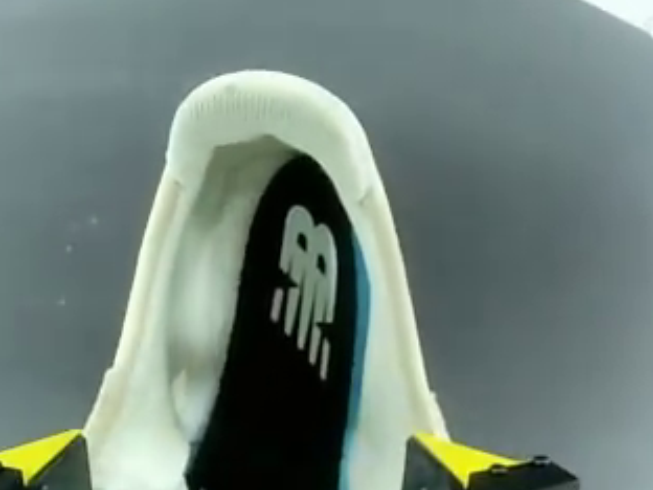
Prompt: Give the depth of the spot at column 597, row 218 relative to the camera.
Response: 22.0 cm

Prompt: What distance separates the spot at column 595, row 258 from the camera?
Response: 21.8 cm

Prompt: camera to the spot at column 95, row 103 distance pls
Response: 20.1 cm

